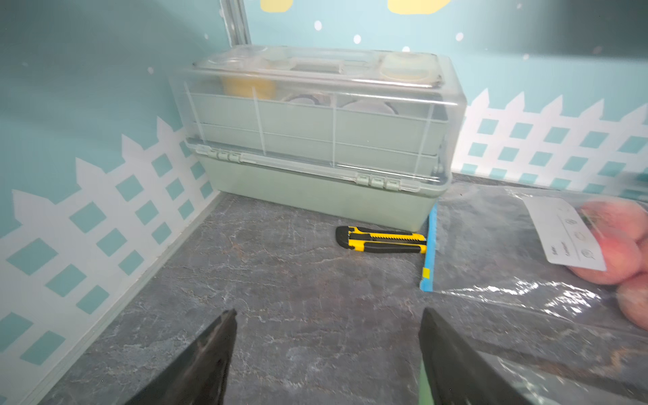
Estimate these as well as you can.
Out of the point at (206, 379) and the point at (102, 289), the one further from the camera is the point at (102, 289).
Comparing how far the point at (526, 240) and the point at (83, 215) are from the camera, the nearer is the point at (83, 215).
The camera is separated from the point at (542, 59) by 38.3 centimetres.
Measured point to point, the point at (542, 59) and the point at (83, 215) are 73.2 centimetres apart.
